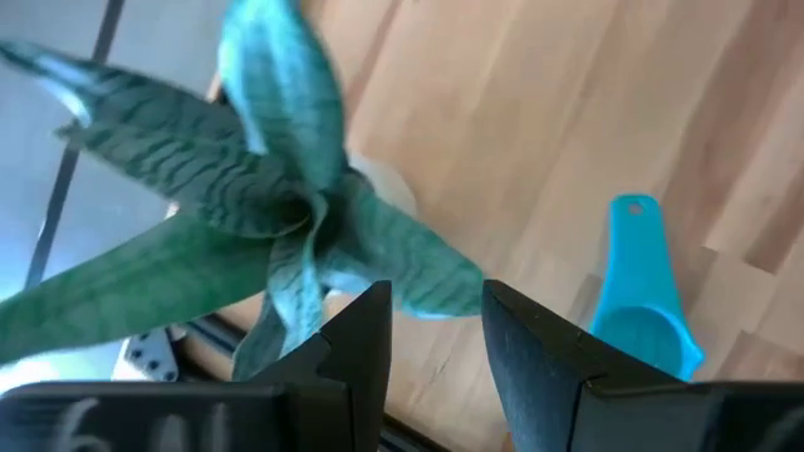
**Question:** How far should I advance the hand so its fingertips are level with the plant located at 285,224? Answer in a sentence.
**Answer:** The approach-axis offset between the TCP and the plant located at 285,224 is 99 mm.

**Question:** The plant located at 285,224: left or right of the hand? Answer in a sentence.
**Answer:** To grasp the plant located at 285,224, the jaws have to slide left.

